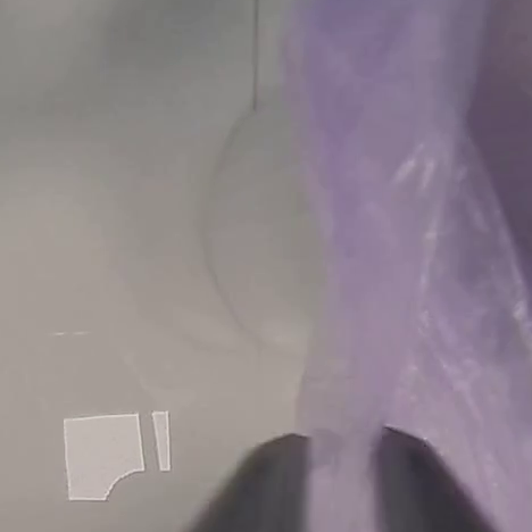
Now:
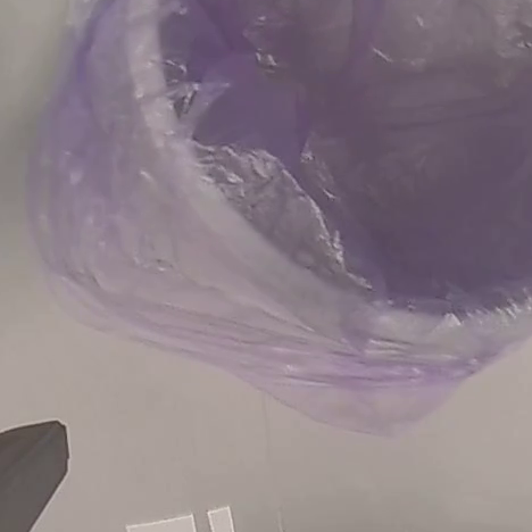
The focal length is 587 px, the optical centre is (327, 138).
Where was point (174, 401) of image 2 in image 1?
[146, 310]
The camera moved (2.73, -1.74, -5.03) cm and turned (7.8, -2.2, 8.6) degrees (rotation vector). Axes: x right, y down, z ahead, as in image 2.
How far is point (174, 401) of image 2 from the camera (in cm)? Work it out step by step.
In image 1: (146, 310)
Lens distortion: too large to triangulate
Depth ≈ 35.8 cm
